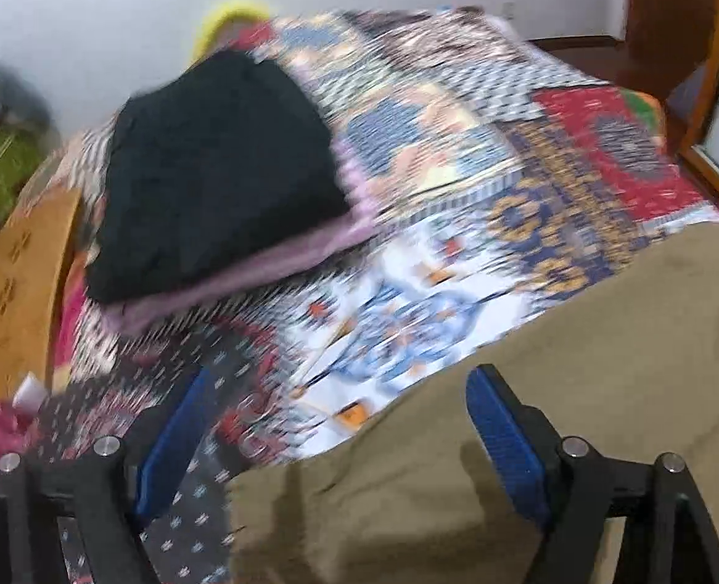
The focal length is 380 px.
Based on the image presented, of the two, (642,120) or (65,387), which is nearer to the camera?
(65,387)

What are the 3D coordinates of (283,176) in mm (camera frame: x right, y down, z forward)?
(-57, -88, 274)

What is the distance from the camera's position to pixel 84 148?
29.02 inches

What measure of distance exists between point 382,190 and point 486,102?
168 millimetres

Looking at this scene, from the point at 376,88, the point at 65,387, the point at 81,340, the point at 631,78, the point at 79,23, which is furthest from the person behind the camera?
the point at 631,78

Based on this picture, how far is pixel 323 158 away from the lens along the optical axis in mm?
275

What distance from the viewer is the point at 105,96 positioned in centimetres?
113.5

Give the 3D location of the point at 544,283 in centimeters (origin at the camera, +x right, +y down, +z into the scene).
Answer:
(13.4, -0.5, 25.1)

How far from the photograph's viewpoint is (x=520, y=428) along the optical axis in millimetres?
84

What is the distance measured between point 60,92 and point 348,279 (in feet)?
5.228

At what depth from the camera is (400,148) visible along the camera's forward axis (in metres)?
0.342

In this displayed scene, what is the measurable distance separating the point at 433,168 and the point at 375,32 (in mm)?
409

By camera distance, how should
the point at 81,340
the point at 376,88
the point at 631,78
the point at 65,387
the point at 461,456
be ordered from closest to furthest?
the point at 461,456 < the point at 65,387 < the point at 81,340 < the point at 376,88 < the point at 631,78

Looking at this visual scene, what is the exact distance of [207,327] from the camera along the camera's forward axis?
1.049 feet

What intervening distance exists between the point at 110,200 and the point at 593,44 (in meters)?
2.482

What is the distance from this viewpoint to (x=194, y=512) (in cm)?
20.5

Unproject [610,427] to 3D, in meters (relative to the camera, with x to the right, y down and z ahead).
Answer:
(0.114, 0.063, 0.137)

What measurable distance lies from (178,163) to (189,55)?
1.303 metres

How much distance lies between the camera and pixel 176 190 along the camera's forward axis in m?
0.275

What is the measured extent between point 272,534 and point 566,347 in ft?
0.584

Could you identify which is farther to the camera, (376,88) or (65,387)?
(376,88)

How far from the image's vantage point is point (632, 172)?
314mm

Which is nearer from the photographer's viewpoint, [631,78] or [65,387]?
[65,387]
